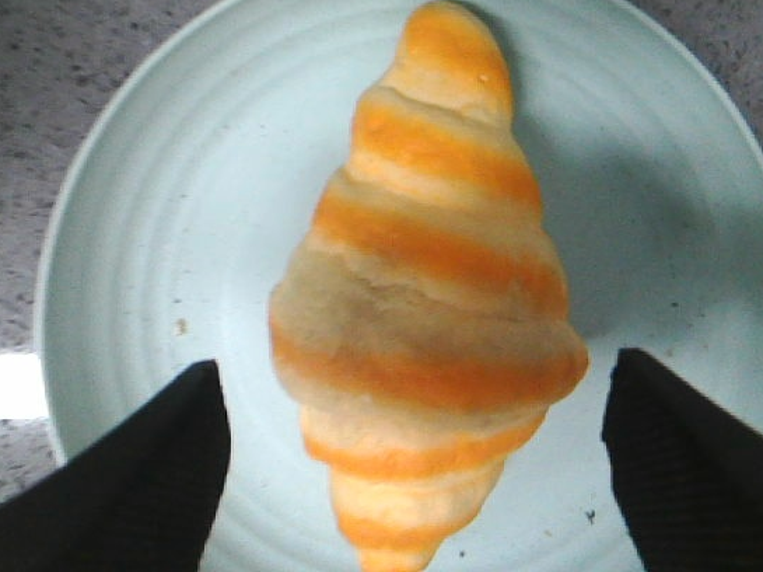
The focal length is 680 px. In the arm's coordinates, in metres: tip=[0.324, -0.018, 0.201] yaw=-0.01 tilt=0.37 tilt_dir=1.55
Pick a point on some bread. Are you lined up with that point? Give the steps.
Bread: at (424, 344)
Spot straight below the gripper: (424, 359)
Offset right in the picture ≈ 0.000 m
Offset up in the picture ≈ 0.004 m
Picture right, in the arm's axes = (cos(yaw), sin(yaw)) = (cos(-0.01), sin(-0.01)) = (1.000, -0.010)
Picture up, in the arm's axes = (-sin(yaw), cos(yaw)) = (0.010, 1.000)
Move = offset right × picture right + offset up × picture up = 0.000 × (1.000, -0.010) + 0.004 × (0.010, 1.000) = (0.000, 0.004) m
Goal = tip + move = (0.324, -0.018) + (0.000, 0.004) = (0.324, -0.014) m
Distance to move = √(0.000² + 0.004²) = 0.004 m
Lined up (within 0.02 m)? 0.004 < 0.02, so yes
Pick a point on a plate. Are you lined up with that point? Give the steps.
Plate: at (198, 175)
Spot straight below the gripper: (424, 359)
Offset right in the picture ≈ -0.064 m
Offset up in the picture ≈ 0.048 m
Picture right, in the arm's axes = (cos(yaw), sin(yaw)) = (cos(-0.01), sin(-0.01)) = (1.000, -0.010)
Picture up, in the arm's axes = (-sin(yaw), cos(yaw)) = (0.010, 1.000)
Move = offset right × picture right + offset up × picture up = -0.064 × (1.000, -0.010) + 0.048 × (0.010, 1.000) = (-0.064, 0.049) m
Goal = tip + move = (0.324, -0.018) + (-0.064, 0.049) = (0.260, 0.031) m
Distance to move = √((-0.064)² + 0.049²) = 0.081 m
Lined up (within 0.02 m)? 0.081 ≥ 0.02, so no
